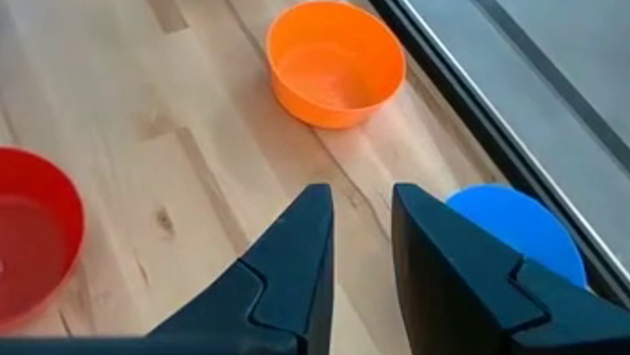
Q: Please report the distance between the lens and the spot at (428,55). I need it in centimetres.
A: roughly 55.4 centimetres
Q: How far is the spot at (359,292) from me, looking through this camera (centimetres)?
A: roughly 44.2 centimetres
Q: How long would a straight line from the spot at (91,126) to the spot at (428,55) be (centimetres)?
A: roughly 30.6 centimetres
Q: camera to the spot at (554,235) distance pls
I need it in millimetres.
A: roughly 450 millimetres
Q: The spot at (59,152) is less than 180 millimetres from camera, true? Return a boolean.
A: false
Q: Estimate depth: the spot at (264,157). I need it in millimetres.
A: roughly 479 millimetres
